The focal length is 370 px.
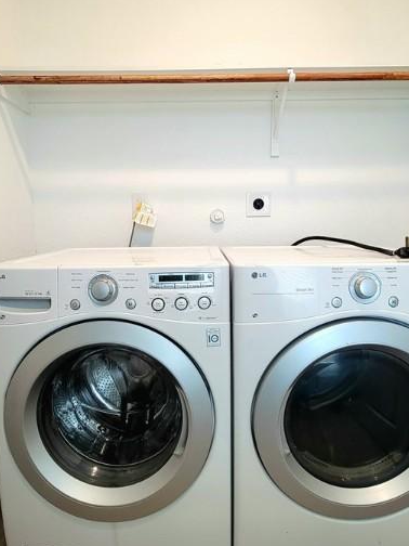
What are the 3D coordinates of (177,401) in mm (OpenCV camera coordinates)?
(-72, 350, 1011)

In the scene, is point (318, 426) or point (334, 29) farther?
point (334, 29)

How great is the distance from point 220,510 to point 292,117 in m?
1.46

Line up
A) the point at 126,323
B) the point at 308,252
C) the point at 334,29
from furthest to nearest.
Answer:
the point at 334,29 → the point at 308,252 → the point at 126,323

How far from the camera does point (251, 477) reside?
0.97 meters

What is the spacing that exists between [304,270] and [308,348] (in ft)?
0.62

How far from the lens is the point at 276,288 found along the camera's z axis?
91 centimetres

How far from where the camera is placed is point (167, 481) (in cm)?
96

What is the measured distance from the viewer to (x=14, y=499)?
991mm

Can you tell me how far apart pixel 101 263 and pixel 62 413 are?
45cm

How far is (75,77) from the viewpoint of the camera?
4.31ft

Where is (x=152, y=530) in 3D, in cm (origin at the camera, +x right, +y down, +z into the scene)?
(-14, 69, 99)

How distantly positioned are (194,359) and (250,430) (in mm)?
242

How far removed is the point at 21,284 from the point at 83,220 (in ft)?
2.50

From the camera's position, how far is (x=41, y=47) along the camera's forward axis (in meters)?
1.55

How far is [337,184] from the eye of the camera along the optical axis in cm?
161

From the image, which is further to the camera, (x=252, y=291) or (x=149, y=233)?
(x=149, y=233)

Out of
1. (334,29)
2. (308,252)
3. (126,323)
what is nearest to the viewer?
(126,323)

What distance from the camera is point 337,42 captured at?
154cm

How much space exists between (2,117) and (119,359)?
1.04 meters

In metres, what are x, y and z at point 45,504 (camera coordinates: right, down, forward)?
(-0.42, 0.61, 0.99)

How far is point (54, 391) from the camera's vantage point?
103 centimetres

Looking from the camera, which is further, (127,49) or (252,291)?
(127,49)
